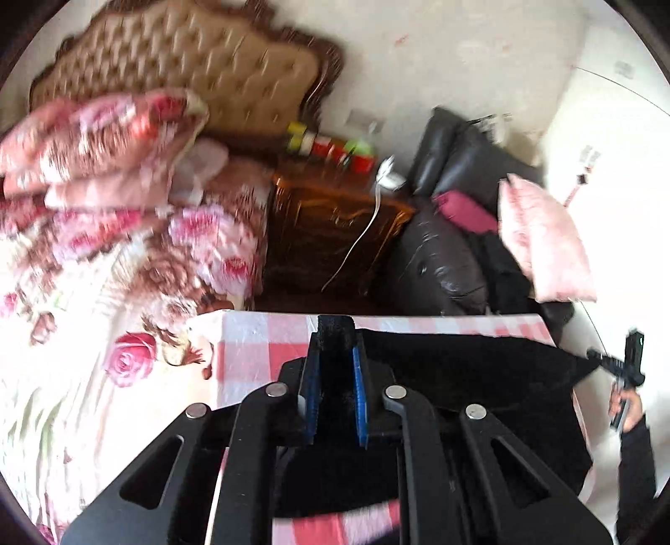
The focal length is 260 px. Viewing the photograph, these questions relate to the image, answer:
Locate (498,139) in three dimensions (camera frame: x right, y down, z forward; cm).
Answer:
(77.9, -66.9, 93.3)

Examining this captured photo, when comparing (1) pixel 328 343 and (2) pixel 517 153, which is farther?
(2) pixel 517 153

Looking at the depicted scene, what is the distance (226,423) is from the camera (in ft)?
0.224

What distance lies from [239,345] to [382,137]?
1228 mm

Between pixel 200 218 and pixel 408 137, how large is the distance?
105.9 centimetres

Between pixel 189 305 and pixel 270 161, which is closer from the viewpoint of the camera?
pixel 189 305

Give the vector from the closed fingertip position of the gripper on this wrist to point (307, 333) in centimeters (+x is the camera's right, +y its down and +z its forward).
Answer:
(-3.9, 4.0, 21.6)

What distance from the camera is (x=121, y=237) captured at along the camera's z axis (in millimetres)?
570

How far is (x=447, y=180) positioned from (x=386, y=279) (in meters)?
0.533

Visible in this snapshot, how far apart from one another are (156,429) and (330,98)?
52.65 inches

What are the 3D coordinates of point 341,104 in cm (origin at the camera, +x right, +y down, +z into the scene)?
(2.3, -82.1, 102.1)

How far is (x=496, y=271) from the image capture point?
776 millimetres

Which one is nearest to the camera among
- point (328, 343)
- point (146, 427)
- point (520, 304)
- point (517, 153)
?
point (328, 343)

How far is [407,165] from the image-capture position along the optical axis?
1.285m

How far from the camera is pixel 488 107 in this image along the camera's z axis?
0.997 meters

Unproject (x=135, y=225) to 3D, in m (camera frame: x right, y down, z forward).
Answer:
(-0.637, -0.167, 0.620)

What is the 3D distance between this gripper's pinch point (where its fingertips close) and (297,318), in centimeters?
23.3

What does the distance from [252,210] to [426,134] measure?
2.848 ft

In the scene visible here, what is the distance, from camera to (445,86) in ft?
3.091

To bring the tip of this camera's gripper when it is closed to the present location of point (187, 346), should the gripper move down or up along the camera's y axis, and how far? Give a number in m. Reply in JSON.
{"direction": "down", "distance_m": 0.109}

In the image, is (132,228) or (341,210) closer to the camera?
(132,228)

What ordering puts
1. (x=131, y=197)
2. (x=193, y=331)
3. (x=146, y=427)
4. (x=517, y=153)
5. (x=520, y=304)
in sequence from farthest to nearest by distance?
(x=517, y=153) → (x=520, y=304) → (x=131, y=197) → (x=193, y=331) → (x=146, y=427)

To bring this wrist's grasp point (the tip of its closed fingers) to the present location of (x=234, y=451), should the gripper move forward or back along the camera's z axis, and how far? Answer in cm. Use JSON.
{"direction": "back", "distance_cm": 7.9}

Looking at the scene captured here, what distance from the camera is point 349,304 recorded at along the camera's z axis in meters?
1.272

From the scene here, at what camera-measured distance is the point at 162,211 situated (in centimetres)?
70.0

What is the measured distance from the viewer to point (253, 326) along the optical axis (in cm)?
32.6

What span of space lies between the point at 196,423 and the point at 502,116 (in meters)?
1.522
